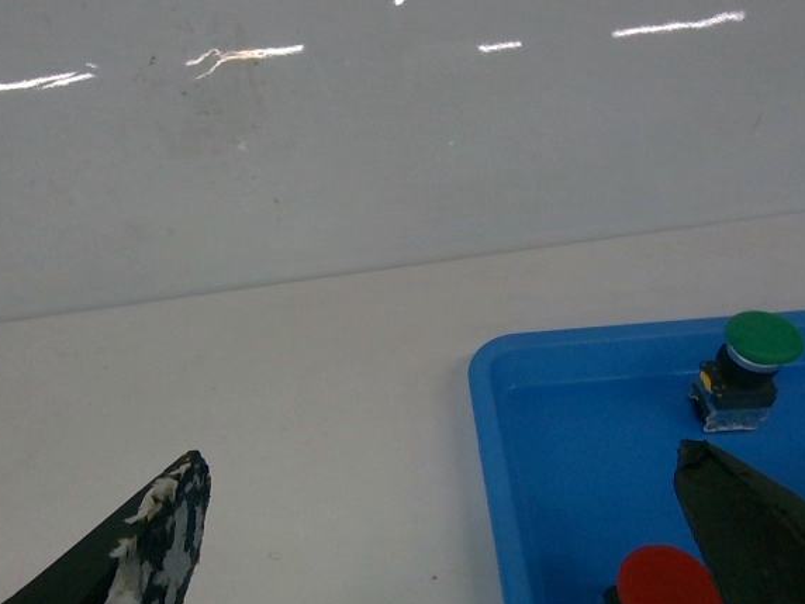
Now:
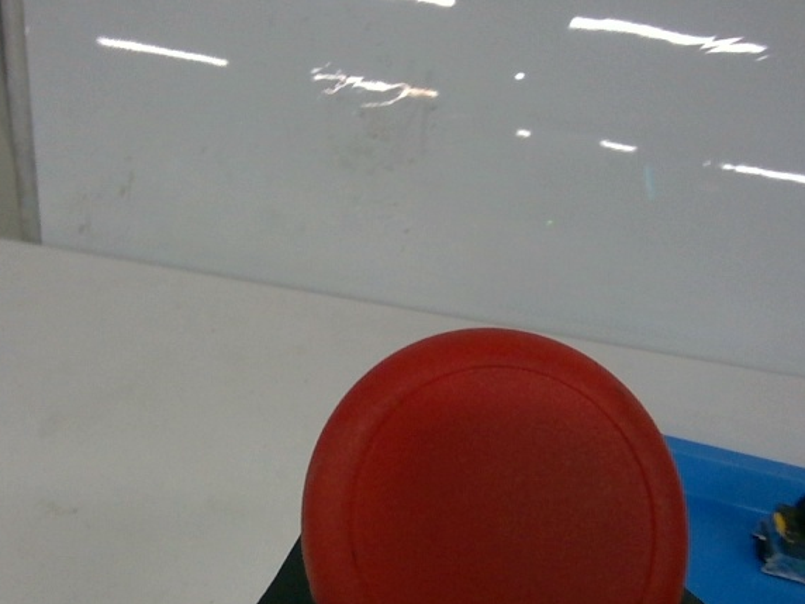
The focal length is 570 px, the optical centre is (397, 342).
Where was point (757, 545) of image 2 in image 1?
[695, 407]
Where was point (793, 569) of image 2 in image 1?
[731, 420]
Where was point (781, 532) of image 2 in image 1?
[710, 389]
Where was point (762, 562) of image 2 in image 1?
[702, 422]
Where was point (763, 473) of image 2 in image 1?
[684, 335]
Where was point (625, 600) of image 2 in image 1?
on the gripper
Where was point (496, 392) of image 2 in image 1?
moved
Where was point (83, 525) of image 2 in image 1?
out of view
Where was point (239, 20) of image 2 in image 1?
[11, 27]
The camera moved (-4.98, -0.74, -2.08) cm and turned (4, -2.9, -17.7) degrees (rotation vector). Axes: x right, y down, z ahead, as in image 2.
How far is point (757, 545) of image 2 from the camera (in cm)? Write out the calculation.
Match in image 1: (695, 407)
Lens distortion: small
Corrected for the turn = (695, 407) rotated by (-4, 2.9, 17.7) degrees = (696, 546)
Parallax in x = 696 − 757 = -61 px
Pixels from centre = 696 − 397 = 299 px
Depth = (focal length × move right − pixels from centre × move ahead) ÷ parallax = (570 × (-4.98) − 299 × (-2.08)) ÷ (-61) = (-2838.6 − (-621.92)) ÷ (-61) = -2216.68 ÷ (-61) = 36.3 cm
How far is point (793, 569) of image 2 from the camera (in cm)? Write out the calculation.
Match in image 1: (731, 420)
Lens distortion: small
Corrected for the turn = (731, 420) rotated by (-4, 2.9, 17.7) degrees = (729, 571)
Parallax in x = 729 − 793 = -64 px
Pixels from centre = 729 − 397 = 332 px
Depth = (focal length × move right − pixels from centre × move ahead) ÷ parallax = (570 × (-4.98) − 332 × (-2.08)) ÷ (-64) = (-2838.6 − (-690.56)) ÷ (-64) = -2148.04 ÷ (-64) = 33.6 cm
